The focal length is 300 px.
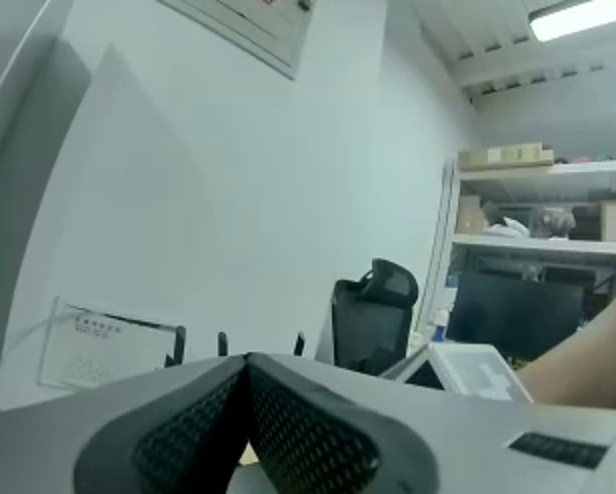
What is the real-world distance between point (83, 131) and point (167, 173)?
0.712 feet

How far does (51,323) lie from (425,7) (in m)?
2.60

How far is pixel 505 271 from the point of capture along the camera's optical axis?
7.146 feet

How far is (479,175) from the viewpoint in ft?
6.11

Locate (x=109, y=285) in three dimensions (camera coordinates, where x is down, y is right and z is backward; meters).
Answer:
(0.099, -0.440, -0.589)

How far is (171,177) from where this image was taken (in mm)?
652

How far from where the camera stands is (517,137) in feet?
7.49

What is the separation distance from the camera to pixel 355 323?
1.12 m

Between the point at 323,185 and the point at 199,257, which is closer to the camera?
the point at 199,257

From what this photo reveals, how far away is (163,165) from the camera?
63.5cm

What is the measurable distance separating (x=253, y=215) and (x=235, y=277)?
17.8cm

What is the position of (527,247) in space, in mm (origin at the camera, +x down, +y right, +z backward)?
(34, 1279, -1639)

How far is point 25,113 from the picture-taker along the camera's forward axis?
51.5 centimetres

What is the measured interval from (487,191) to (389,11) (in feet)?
4.58

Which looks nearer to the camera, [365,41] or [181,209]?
[181,209]

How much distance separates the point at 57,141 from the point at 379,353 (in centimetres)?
131.5

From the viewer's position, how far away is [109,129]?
1.767 feet

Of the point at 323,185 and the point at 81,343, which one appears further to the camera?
the point at 323,185

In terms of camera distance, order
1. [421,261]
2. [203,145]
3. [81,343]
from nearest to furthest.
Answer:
[81,343]
[203,145]
[421,261]

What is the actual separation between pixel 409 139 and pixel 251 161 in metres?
1.26

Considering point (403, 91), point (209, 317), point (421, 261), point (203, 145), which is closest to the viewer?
point (203, 145)

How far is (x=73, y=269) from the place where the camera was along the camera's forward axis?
0.53 metres

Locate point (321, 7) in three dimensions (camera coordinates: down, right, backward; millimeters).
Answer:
(-860, 82, -896)
